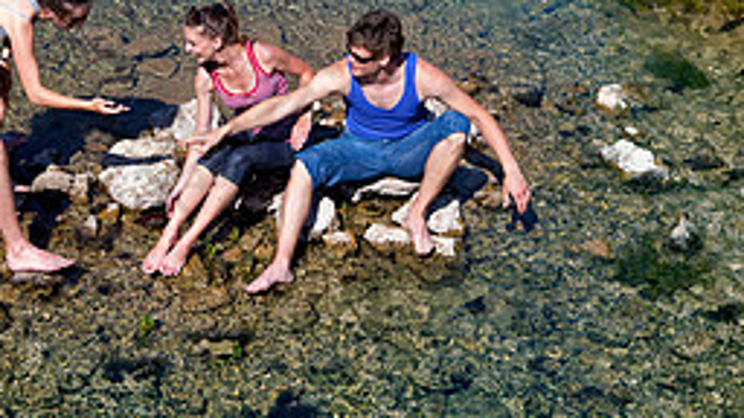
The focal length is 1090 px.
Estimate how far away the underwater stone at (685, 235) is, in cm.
667.0
